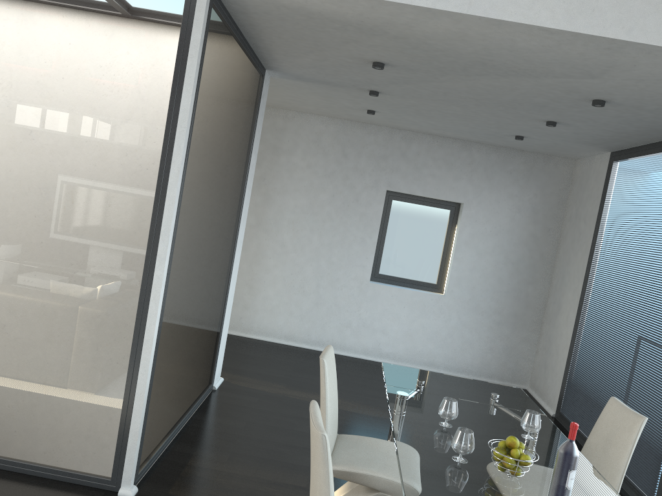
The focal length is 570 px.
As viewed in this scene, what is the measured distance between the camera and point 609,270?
5.22m

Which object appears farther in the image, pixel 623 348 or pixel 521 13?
pixel 623 348

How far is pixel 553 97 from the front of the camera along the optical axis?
3907mm

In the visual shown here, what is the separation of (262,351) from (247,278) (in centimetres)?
93

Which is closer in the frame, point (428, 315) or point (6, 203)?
point (6, 203)

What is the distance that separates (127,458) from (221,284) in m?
1.66

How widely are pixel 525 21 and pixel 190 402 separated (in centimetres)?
324

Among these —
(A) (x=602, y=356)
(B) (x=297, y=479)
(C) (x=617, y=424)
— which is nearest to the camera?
(C) (x=617, y=424)

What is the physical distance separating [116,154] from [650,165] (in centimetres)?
423

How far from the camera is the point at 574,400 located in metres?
5.41

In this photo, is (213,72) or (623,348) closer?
(213,72)

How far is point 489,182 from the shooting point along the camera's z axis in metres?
6.56

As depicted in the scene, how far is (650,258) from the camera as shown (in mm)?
4513

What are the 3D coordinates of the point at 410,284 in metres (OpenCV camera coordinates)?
(0.95, 0.44, 6.88)

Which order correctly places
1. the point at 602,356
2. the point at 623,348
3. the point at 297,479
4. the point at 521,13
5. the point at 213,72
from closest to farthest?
the point at 521,13 < the point at 213,72 < the point at 297,479 < the point at 623,348 < the point at 602,356

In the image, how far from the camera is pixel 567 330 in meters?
5.86

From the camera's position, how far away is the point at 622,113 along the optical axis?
4.02m

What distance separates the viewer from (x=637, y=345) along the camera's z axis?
446cm

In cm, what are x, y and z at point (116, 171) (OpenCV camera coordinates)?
(-111, -40, 296)

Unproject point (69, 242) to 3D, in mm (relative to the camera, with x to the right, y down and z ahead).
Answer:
(-1365, -29, 2992)

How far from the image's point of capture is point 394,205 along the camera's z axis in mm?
6842

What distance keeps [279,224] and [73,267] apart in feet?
12.4

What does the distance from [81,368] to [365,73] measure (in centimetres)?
273
